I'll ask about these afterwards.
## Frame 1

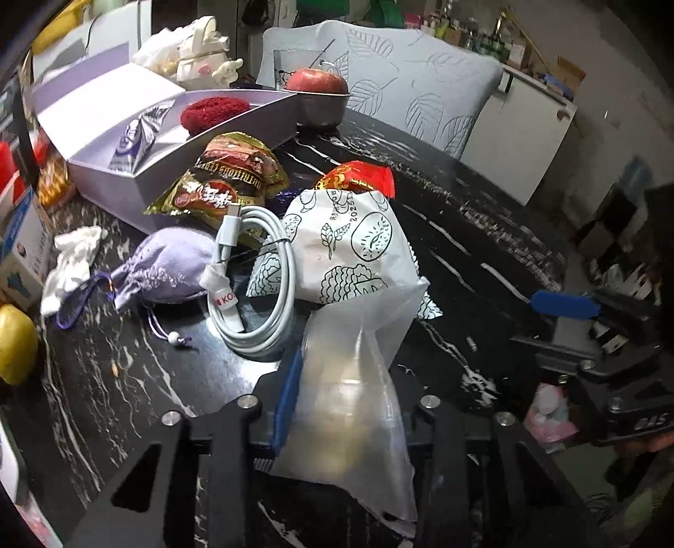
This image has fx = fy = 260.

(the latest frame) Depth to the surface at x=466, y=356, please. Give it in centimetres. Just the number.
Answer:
13.9
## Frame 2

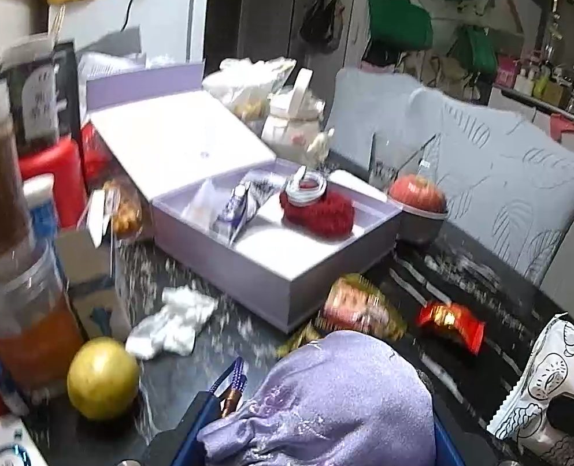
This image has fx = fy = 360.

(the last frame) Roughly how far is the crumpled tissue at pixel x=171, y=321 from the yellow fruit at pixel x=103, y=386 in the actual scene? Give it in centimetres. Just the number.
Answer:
9.9
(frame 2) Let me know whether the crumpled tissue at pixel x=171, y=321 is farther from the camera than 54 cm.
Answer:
no
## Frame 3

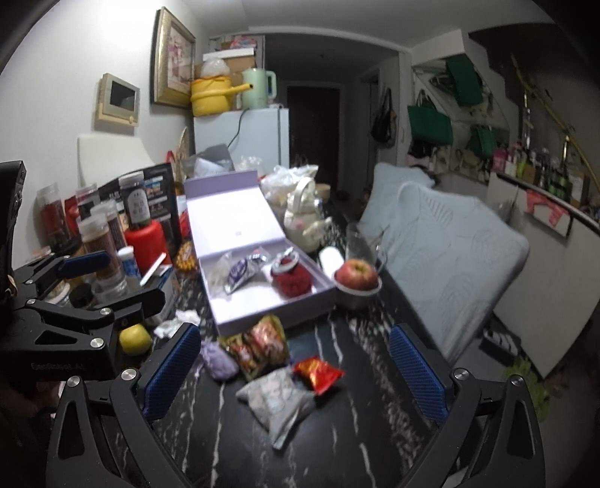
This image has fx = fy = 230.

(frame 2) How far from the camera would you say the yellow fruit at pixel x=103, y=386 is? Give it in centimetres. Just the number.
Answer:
19.8
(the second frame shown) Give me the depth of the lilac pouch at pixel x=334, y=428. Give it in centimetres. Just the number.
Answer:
7.5
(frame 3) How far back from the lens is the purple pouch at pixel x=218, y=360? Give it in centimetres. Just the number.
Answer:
29.7
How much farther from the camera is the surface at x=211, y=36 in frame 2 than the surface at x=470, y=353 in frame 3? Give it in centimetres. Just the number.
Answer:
240.9
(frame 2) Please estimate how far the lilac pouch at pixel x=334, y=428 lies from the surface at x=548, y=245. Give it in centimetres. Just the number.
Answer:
64.9
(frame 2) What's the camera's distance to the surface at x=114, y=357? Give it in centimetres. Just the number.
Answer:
21.6
